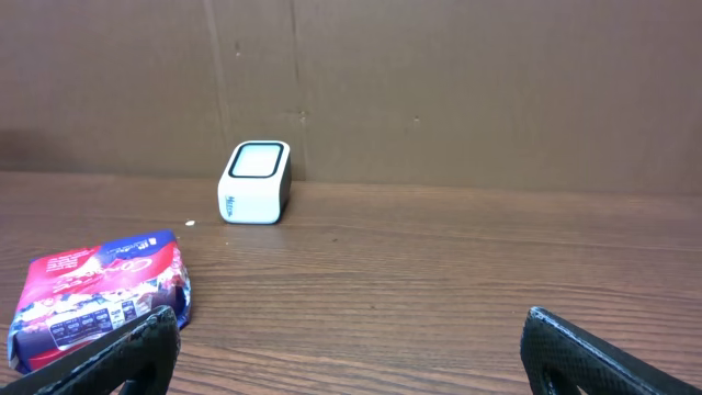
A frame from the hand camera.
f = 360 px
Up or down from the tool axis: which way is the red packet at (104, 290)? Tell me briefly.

It's down in the gripper's frame.

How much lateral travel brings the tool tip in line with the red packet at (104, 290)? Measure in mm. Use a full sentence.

The side offset from the fingertips to the red packet at (104, 290) works out to 209mm to the left.

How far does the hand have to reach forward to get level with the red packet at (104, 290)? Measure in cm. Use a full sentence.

Measured along the approach axis, the fingertips are short of the red packet at (104, 290) by 17cm.

